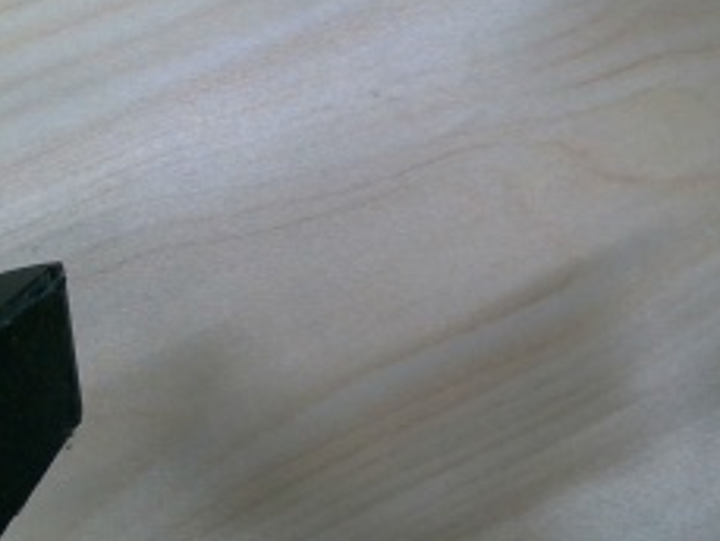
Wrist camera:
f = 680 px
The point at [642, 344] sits 12 cm from the camera.
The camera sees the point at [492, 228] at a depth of 12 cm.
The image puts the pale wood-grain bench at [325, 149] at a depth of 12 cm.
